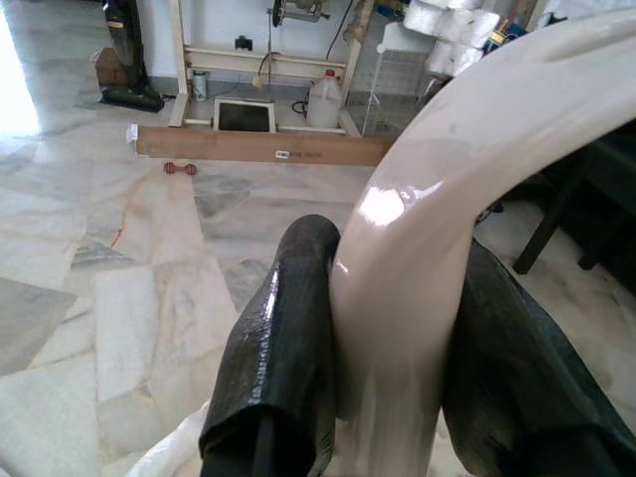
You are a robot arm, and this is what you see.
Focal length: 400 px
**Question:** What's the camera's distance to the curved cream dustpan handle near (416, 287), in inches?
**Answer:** Somewhere near 2.3 inches.

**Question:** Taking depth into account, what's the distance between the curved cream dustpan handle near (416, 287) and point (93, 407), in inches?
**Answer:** The distance is about 34.3 inches.

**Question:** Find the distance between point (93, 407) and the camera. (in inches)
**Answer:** About 29.2 inches from the camera.

